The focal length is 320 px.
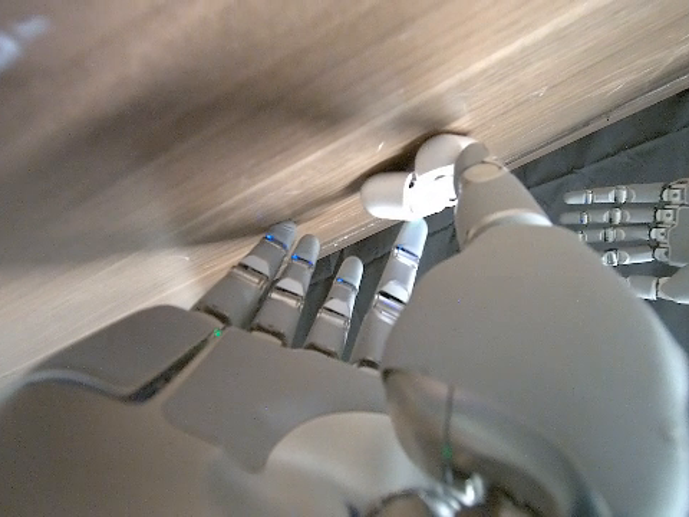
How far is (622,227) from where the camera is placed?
396mm

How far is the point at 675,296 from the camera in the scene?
33.2 centimetres

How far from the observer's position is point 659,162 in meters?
0.619

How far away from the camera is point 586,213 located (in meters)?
0.419

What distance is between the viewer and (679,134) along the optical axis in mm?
616
